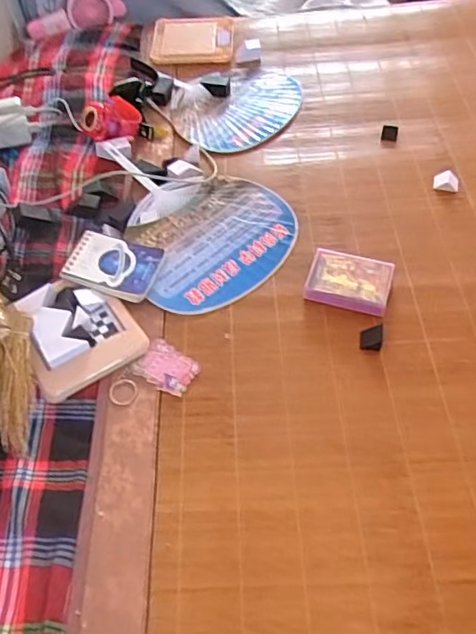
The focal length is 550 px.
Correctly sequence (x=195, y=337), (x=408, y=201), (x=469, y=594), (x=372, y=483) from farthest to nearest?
(x=408, y=201) → (x=195, y=337) → (x=372, y=483) → (x=469, y=594)

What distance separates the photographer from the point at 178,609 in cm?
47.5

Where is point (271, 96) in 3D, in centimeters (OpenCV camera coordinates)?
(5.7, -37.1, 90.3)

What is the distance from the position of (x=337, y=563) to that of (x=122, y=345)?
0.311m

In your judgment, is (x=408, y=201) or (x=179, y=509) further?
(x=408, y=201)

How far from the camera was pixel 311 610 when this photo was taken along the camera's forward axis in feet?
1.553

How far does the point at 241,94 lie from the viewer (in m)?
0.903

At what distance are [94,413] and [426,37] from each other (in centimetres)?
86.2

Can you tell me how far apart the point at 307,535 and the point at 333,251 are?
33.3 centimetres

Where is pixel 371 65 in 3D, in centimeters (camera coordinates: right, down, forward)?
(23.3, -44.0, 93.7)

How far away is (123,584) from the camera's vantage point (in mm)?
488

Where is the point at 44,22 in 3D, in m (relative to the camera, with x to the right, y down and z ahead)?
(-0.390, -0.595, 1.073)

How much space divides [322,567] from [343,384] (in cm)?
18.3

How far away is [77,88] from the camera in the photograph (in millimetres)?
905

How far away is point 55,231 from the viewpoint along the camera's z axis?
2.377ft

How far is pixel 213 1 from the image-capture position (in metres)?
1.104

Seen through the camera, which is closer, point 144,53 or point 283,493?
point 283,493

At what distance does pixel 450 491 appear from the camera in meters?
0.524

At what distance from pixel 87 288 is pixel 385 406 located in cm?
36.6

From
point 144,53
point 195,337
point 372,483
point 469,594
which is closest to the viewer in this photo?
point 469,594

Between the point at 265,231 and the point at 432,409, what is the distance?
0.303 m

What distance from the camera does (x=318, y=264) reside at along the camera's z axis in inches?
26.13

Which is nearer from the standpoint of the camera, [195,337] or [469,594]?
[469,594]
